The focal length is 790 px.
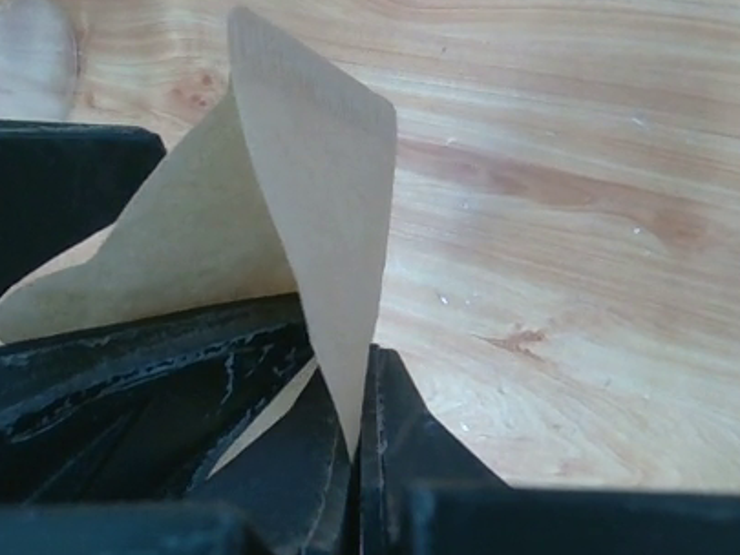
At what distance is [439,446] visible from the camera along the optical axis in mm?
94

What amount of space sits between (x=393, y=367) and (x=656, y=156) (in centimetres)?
19.9

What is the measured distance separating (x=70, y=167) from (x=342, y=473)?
9.9cm

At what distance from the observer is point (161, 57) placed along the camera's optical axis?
391 mm

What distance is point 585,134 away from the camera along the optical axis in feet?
0.986

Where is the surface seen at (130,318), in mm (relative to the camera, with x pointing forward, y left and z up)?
(126, 39, -7)

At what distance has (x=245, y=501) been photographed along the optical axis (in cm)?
7.6

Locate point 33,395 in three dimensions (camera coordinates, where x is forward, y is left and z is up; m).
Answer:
(0.096, 0.041, -0.014)

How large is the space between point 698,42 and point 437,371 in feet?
0.533

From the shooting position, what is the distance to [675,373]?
0.958ft

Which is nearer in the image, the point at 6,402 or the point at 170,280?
the point at 6,402

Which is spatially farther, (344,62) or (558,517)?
(344,62)

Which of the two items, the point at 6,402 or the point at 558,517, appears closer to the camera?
the point at 558,517

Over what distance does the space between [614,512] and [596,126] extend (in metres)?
0.284

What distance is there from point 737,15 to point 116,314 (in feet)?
0.808

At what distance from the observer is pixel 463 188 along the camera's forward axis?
324mm

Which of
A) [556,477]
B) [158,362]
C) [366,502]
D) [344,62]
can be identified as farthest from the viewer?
[344,62]

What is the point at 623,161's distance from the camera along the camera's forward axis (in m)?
0.295

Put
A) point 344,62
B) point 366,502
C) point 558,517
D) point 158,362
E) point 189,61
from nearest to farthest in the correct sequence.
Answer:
point 558,517
point 366,502
point 158,362
point 344,62
point 189,61

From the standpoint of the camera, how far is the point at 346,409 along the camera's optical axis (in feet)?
0.344

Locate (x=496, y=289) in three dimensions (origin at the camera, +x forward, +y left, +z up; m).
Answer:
(0.321, -0.051, -0.005)

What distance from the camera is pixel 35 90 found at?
0.431 meters

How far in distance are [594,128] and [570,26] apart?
0.041 meters
